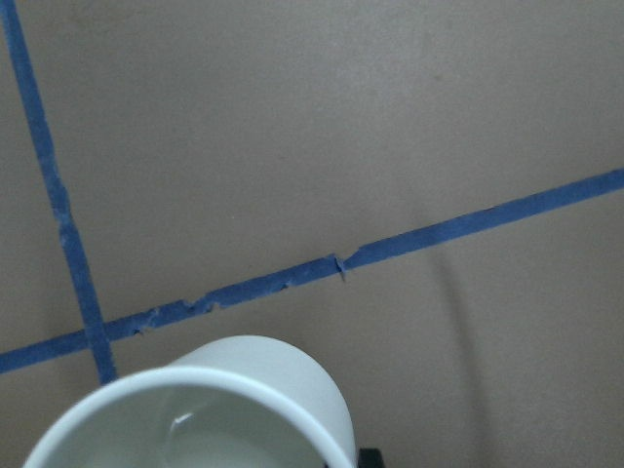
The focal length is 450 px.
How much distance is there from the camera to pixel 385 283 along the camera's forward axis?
8.63 inches

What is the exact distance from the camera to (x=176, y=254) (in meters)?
0.224

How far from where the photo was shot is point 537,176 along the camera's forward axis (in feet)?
0.720

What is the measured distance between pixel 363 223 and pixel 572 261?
102mm

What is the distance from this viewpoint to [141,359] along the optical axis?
22.2 cm

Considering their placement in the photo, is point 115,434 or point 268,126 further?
point 268,126

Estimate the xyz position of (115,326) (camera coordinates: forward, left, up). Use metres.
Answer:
(0.223, 0.098, -0.046)

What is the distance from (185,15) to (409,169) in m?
0.139

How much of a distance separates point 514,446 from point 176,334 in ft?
0.557

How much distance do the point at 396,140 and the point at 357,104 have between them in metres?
0.027

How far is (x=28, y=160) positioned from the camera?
0.230 metres

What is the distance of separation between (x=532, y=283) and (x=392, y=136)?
9.8 cm

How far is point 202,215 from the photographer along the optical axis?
225 millimetres

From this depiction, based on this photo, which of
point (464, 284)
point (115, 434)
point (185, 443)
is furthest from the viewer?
point (464, 284)

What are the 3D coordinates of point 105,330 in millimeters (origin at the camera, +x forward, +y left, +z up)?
(224, 103, -48)

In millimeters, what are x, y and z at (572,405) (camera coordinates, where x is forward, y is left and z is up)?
(212, -123, -82)

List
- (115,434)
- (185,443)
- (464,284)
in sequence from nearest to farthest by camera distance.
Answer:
1. (115,434)
2. (185,443)
3. (464,284)

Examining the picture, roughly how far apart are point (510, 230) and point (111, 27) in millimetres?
226

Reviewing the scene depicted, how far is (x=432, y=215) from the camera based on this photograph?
22.0 centimetres

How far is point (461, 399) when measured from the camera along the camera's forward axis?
214 mm

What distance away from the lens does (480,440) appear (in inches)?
8.38

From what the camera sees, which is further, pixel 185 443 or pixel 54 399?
pixel 54 399

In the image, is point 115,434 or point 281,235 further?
point 281,235
